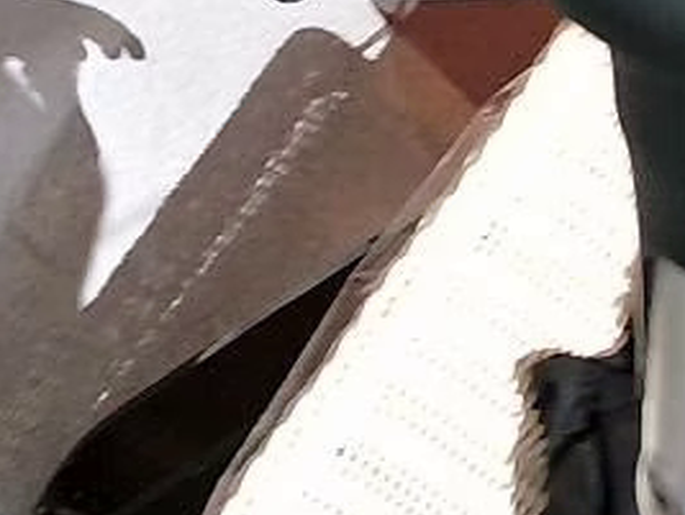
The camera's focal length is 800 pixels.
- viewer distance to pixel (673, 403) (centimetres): 7.5
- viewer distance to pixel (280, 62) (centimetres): 62.9
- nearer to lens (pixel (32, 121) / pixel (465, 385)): pixel (465, 385)
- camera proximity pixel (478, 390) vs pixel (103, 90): pixel (478, 390)
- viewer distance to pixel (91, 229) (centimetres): 58.0
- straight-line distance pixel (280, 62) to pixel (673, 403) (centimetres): 58.4
